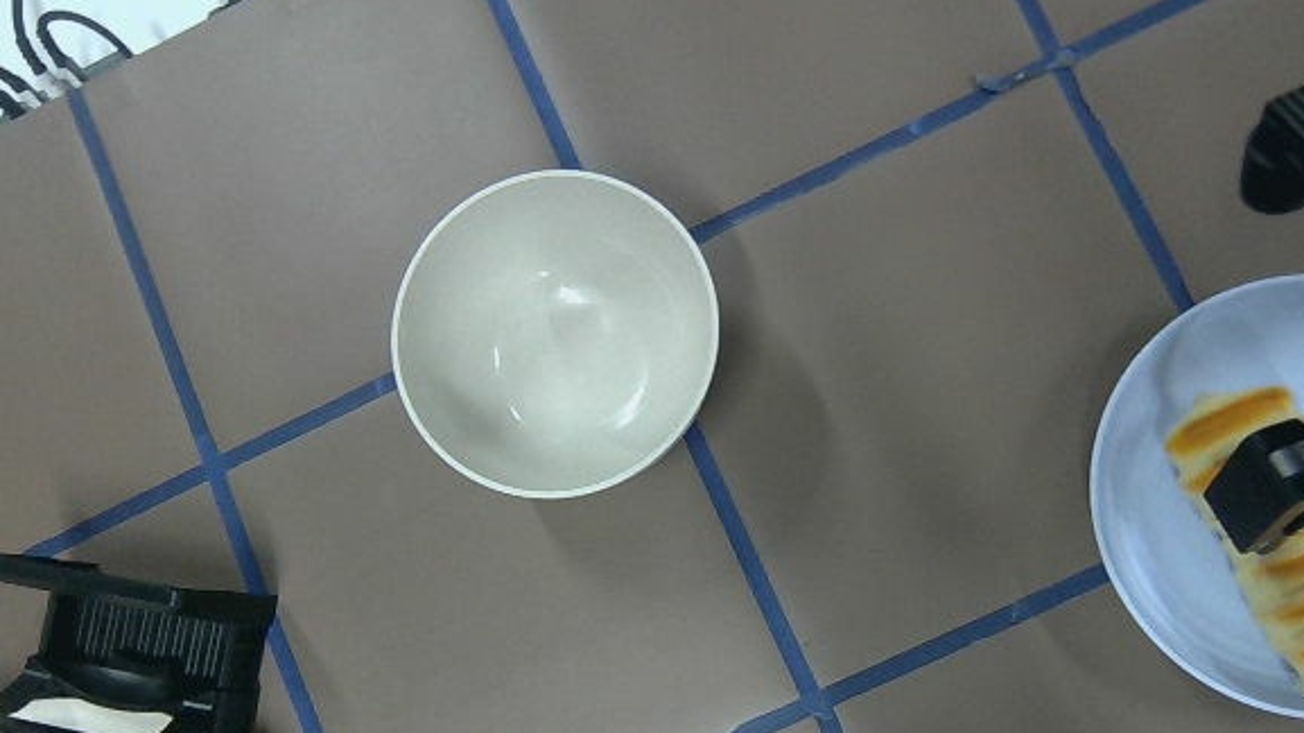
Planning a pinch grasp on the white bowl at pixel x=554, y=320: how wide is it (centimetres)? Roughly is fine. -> 15 cm
